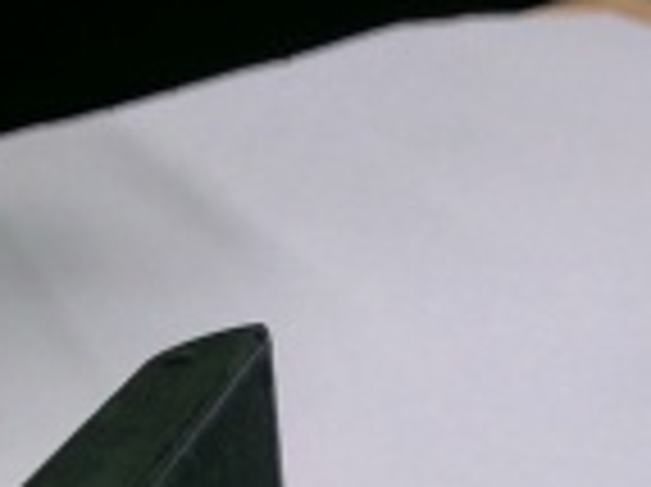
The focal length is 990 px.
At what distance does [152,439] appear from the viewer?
0.261 feet

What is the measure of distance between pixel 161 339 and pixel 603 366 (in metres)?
0.150

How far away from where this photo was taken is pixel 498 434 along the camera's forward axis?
27.9 cm

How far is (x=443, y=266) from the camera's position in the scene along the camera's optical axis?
36.5 centimetres

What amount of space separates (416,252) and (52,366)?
131 mm

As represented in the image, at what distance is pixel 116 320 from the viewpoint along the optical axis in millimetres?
367

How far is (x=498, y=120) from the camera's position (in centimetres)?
47.2

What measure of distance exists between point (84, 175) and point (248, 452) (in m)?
0.404

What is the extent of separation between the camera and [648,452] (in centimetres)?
26.1

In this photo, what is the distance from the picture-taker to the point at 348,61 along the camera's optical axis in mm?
567

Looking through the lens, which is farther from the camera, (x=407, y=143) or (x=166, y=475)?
(x=407, y=143)

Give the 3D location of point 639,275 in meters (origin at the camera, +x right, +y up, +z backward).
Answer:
(0.111, -0.011, -0.338)

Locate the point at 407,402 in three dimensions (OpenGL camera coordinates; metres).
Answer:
(0.025, -0.048, -0.300)

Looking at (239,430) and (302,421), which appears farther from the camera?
(302,421)

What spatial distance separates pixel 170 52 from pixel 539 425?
100.9 centimetres

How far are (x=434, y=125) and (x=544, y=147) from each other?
61 millimetres

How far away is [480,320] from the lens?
33.0cm

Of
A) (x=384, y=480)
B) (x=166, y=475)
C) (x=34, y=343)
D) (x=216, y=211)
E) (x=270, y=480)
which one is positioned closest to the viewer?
(x=166, y=475)

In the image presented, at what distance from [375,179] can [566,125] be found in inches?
3.83

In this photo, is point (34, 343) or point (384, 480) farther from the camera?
point (34, 343)

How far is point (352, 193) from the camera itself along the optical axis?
42.7cm

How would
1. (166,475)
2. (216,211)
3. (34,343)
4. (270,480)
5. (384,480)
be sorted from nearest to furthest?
(166,475) → (270,480) → (384,480) → (34,343) → (216,211)

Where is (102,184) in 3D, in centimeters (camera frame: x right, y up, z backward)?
(-9.5, 2.5, -47.0)
